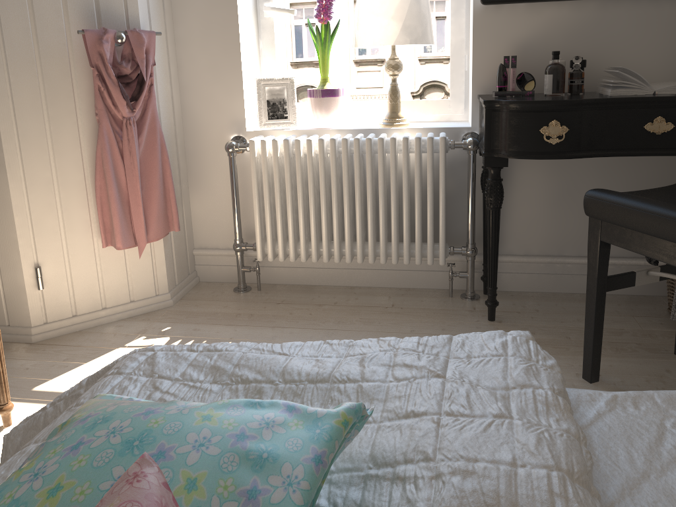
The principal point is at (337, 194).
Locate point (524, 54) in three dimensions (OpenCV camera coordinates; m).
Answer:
(0.72, -0.54, 2.26)

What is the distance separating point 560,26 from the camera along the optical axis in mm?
2211

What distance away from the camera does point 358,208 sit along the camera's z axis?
2.34 meters

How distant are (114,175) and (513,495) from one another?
192 centimetres

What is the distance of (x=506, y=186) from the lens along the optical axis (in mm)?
2378

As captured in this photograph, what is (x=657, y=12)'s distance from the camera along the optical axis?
2144 millimetres

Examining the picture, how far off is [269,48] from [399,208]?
37.3 inches

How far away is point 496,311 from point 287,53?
1.45 m

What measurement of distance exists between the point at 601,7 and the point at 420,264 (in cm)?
119

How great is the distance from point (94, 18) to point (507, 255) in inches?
72.8

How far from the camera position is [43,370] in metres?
1.94

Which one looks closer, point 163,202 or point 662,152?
point 662,152

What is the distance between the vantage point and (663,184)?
2.27m

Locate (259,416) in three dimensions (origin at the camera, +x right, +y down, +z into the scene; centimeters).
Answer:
(-8, 21, 56)

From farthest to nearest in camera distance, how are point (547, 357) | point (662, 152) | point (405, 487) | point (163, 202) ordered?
point (163, 202), point (662, 152), point (547, 357), point (405, 487)

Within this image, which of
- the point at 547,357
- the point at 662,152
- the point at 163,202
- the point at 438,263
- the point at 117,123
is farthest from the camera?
the point at 438,263

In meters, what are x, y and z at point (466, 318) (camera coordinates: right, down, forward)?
(0.49, 0.47, 2.21)

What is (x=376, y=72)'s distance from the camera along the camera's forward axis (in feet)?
8.59

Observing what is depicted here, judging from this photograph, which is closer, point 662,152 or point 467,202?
point 662,152

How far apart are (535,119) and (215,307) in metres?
1.44

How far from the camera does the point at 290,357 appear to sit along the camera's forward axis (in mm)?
902

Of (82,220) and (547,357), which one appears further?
(82,220)

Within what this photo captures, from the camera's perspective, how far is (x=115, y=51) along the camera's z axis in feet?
6.97
